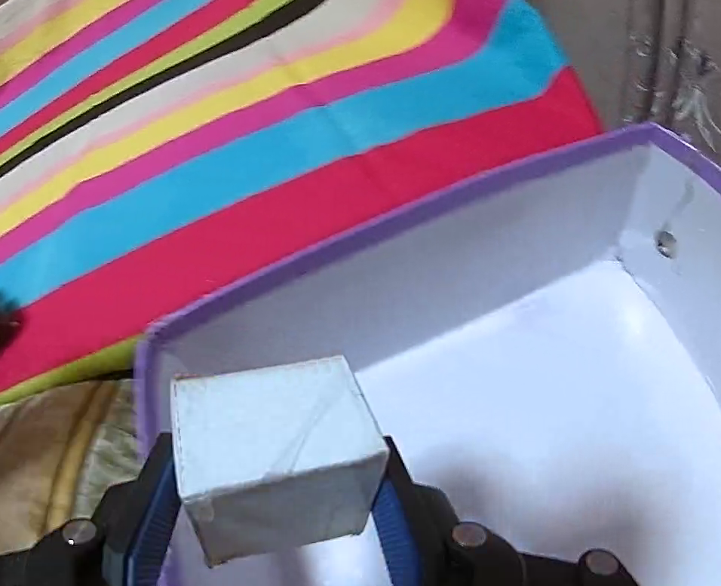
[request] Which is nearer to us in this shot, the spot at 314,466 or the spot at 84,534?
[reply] the spot at 84,534
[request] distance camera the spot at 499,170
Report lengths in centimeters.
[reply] 20.8 cm
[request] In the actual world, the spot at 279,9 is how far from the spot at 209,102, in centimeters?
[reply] 16.5 cm
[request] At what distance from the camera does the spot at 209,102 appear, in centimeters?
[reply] 32.9 cm
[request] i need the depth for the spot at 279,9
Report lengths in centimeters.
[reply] 40.6 cm
